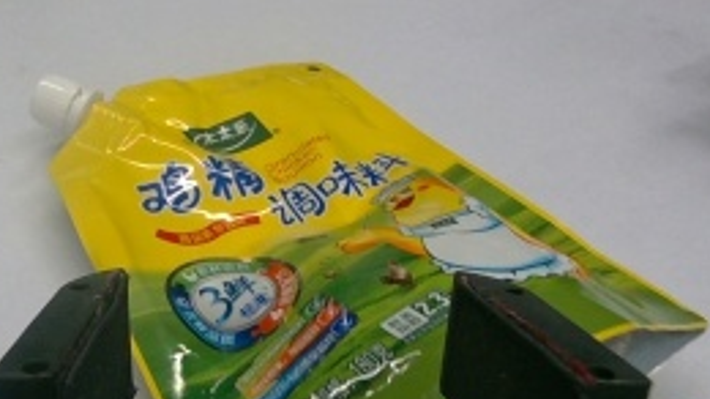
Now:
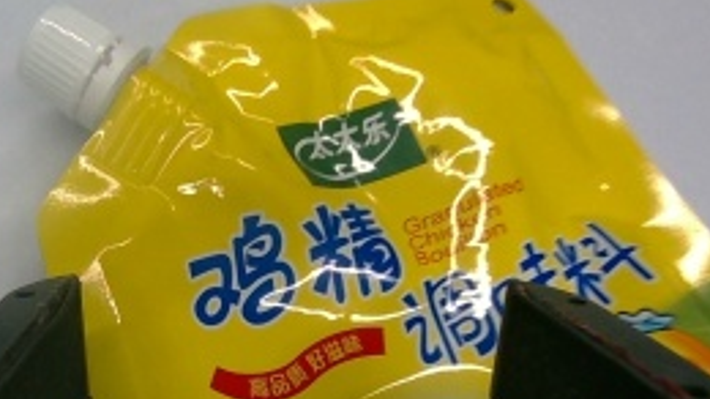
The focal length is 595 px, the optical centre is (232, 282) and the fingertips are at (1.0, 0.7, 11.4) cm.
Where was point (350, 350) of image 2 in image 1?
[238, 223]
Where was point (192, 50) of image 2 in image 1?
[129, 98]
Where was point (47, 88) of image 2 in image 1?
[47, 114]
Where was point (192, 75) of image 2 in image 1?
[129, 106]
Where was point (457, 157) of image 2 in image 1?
[292, 134]
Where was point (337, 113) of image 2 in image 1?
[217, 122]
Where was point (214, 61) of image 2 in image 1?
[142, 102]
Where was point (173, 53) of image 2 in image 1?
[118, 100]
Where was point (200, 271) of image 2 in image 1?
[143, 190]
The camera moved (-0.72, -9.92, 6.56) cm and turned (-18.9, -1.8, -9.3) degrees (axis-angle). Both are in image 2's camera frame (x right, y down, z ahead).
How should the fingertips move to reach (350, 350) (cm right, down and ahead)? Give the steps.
Match in image 1: (238, 223)
Lens distortion: small
Corrected for the turn = (238, 223) rotated by (18.9, 1.8, 9.3) degrees = (286, 14)
Parallax in y = 14 − 350 = -336 px
Pixels from centre = 14 − 282 = -268 px
Depth = (focal length × move down − pixels from centre × move ahead) / parallax = (595 × (-9.92) − (-268) × 6.56) / (-336) = (-5902.4 − (-1758.08)) / (-336) = -4144.32 / (-336) = 12.3 cm
Right of the camera = (x − centre x) × depth / focal length = (350 − 232) × 12.3 / 595 = 2.4 cm
Down from the camera = (y − centre y) × depth / focal length = (350 − 282) × 12.3 / 595 = 1.4 cm
From the fingertips = (right, down, depth) − fingertips = (2.4, 1.4, 12.3) − (1.0, 0.7, 11.4) = (1.4, 0.7, 0.9) cm
Between the fingers? maybe
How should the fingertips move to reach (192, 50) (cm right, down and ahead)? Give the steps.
Match in image 1: (129, 98)
Lens distortion: small
Corrected for the turn = (129, 98) rotated by (18.9, 1.8, 9.3) degrees = (185, -166)
Parallax in y = -166 − 50 = -216 px
Pixels from centre = -166 − 282 = -448 px
Depth = (focal length × move down − pixels from centre × move ahead) / parallax = (595 × (-9.92) − (-448) × 6.56) / (-216) = (-5902.4 − (-2938.88)) / (-216) = -2963.52 / (-216) = 13.7 cm
Right of the camera = (x − centre x) × depth / focal length = (192 − 232) × 13.7 / 595 = -0.9 cm
Down from the camera = (y − centre y) × depth / focal length = (50 − 282) × 13.7 / 595 = -5.3 cm
From the fingertips = (right, down, depth) − fingertips = (-0.9, -5.3, 13.7) − (1.0, 0.7, 11.4) = (-1.9, -6.0, 2.3) cm
Between the fingers? no
